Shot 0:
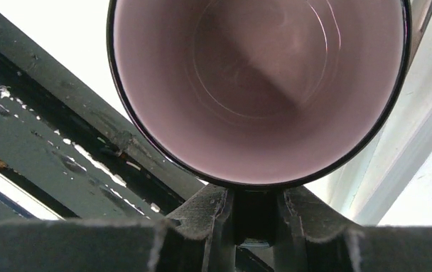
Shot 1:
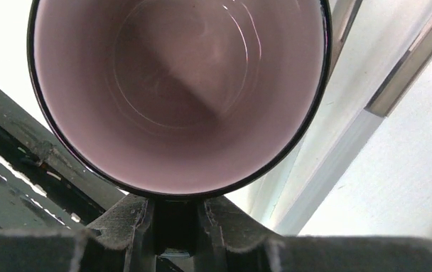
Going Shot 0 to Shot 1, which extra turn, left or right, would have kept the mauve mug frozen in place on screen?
Left.
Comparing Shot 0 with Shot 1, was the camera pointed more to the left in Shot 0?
Yes.
